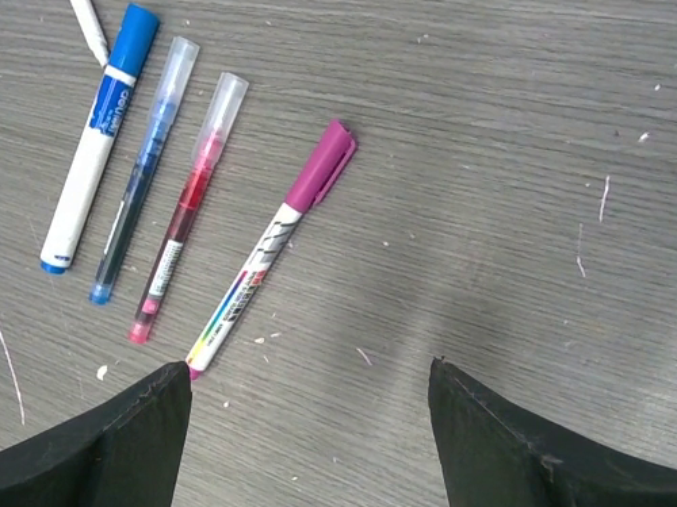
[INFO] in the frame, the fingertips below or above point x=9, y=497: above
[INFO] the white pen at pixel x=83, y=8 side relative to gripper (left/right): left
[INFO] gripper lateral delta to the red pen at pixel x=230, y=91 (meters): left by 0.035
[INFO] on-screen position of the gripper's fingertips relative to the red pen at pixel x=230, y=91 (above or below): below
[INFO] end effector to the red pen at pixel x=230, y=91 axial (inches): 5.9
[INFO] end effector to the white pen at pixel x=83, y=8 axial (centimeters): 21.0
